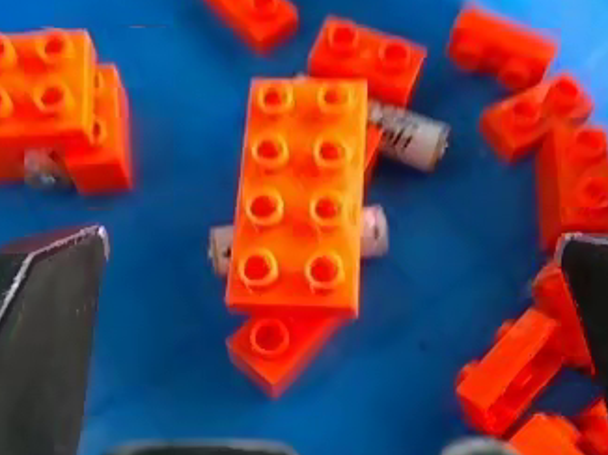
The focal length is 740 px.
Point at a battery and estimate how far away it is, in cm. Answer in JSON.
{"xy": [414, 138], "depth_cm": 20.5}
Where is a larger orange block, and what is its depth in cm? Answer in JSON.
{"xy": [295, 256], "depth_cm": 17.2}
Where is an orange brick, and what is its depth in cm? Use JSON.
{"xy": [275, 347], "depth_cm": 17.6}
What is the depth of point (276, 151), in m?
0.183
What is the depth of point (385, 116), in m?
0.208
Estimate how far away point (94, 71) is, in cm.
19.9
